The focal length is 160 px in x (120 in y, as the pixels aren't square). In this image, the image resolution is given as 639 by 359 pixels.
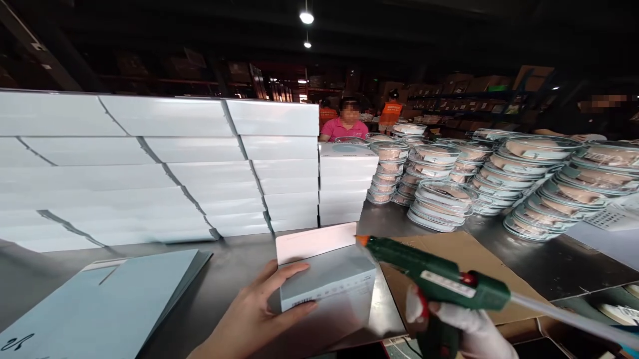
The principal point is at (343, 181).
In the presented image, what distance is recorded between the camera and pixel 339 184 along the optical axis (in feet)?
1.374

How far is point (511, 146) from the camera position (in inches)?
18.31

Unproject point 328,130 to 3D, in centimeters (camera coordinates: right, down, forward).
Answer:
(-13.2, -59.5, 140.0)

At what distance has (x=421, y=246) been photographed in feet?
1.550

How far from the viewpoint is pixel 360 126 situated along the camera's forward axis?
4.680ft

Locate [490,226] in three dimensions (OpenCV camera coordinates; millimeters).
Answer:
(586, 242, 627)

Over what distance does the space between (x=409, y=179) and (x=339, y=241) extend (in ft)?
1.499

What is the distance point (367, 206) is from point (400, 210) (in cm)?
13.7

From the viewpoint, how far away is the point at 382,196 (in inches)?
25.94

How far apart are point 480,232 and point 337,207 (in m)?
0.640

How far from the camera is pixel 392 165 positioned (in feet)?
1.842

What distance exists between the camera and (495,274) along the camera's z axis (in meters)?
0.412

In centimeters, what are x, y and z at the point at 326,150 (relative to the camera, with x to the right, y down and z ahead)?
(-4.2, -10.2, 40.0)

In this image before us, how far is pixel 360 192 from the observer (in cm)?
45.8

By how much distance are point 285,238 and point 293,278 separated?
0.071 m

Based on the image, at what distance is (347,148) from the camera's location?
41.1 cm
